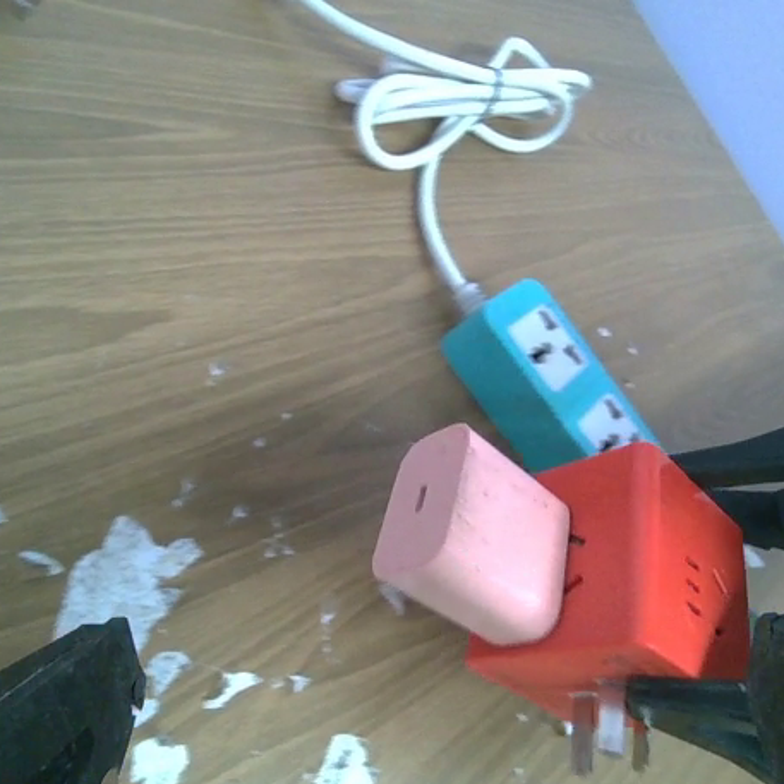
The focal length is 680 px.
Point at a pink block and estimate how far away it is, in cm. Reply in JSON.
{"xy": [472, 532], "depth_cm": 15.7}
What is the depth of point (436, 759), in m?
0.219
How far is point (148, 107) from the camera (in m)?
0.258
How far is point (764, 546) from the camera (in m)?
0.232
